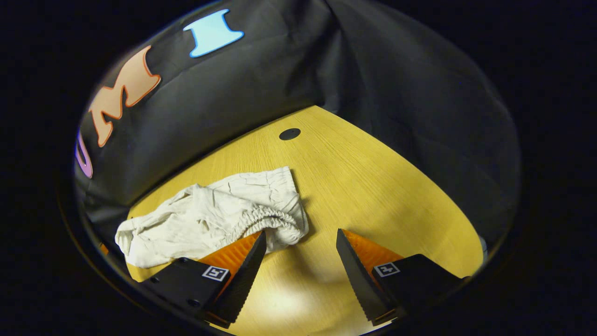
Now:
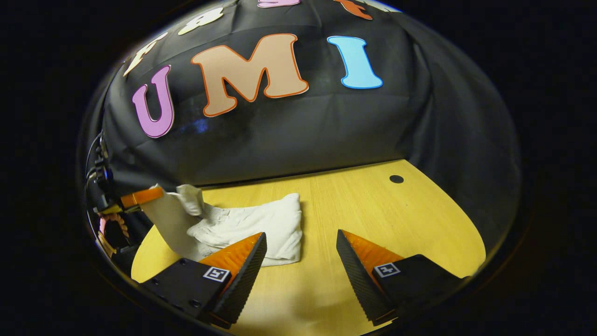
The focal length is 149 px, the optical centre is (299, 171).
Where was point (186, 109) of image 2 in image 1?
out of view
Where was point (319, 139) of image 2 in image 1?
[180, 121]
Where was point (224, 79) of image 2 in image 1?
out of view
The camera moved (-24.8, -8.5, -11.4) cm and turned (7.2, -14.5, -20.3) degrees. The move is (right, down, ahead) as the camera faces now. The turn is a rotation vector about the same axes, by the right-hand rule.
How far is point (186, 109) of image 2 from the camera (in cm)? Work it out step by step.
Same point in image 1: out of view, so can't triangulate
Depth ≈ 38.9 cm
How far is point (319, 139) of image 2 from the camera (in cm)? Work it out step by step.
Same point in image 1: (180, 121)
Lens distortion: too large to triangulate
Depth ≈ 50.4 cm
